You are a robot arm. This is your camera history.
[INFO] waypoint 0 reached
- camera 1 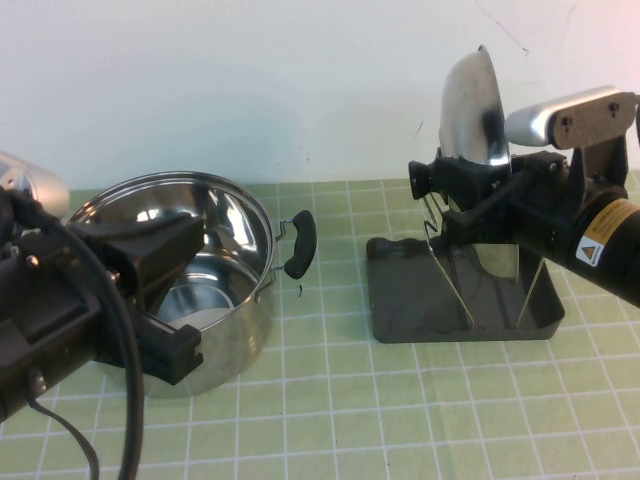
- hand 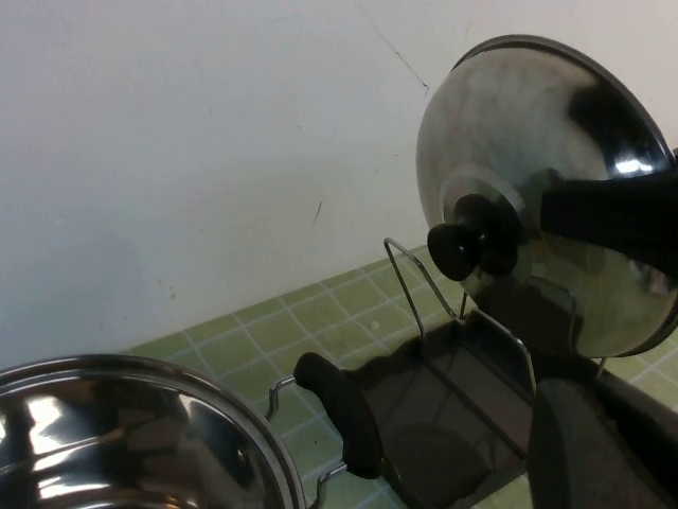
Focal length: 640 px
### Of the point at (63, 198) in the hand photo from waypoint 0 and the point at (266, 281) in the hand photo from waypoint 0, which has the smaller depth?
point at (63, 198) in the hand photo from waypoint 0

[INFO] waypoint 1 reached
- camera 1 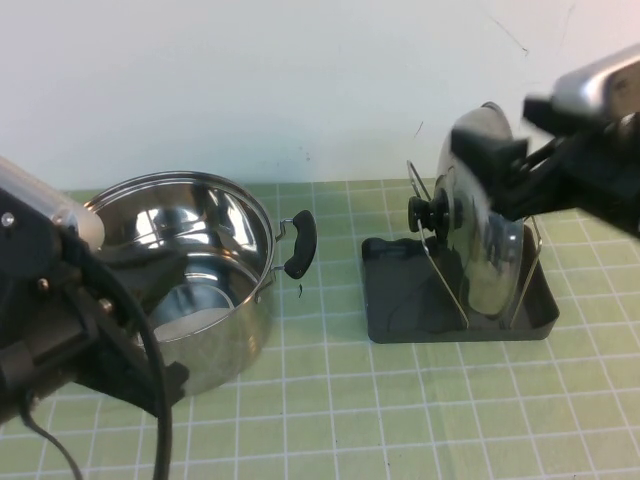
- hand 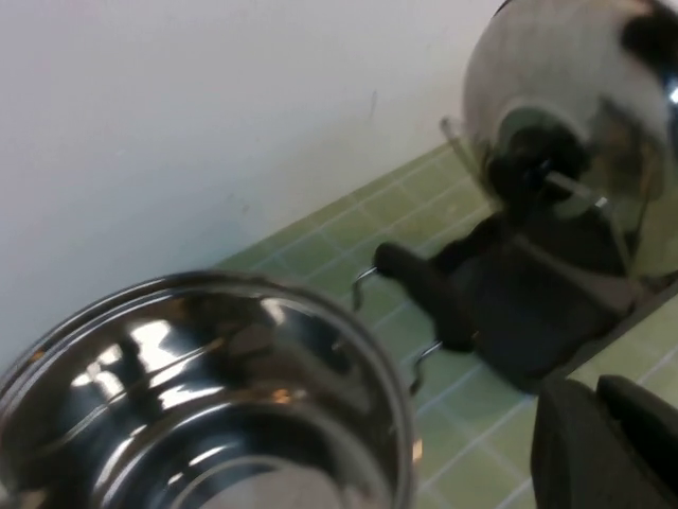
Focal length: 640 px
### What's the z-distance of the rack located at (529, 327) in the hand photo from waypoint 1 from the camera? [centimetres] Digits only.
51.4

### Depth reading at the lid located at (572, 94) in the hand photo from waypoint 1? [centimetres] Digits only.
39.9

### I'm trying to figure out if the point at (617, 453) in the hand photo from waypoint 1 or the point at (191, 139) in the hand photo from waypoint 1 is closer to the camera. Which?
point at (617, 453) in the hand photo from waypoint 1

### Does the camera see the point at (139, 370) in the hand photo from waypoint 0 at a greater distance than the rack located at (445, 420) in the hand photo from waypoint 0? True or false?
false

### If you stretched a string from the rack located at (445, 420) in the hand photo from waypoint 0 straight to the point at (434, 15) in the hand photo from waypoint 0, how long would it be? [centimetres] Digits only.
36.2

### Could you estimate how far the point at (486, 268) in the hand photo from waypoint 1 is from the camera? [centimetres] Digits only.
56.7

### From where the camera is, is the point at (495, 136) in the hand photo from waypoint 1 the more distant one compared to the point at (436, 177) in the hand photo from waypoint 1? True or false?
false

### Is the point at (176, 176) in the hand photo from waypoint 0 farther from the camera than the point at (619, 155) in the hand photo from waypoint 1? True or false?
true

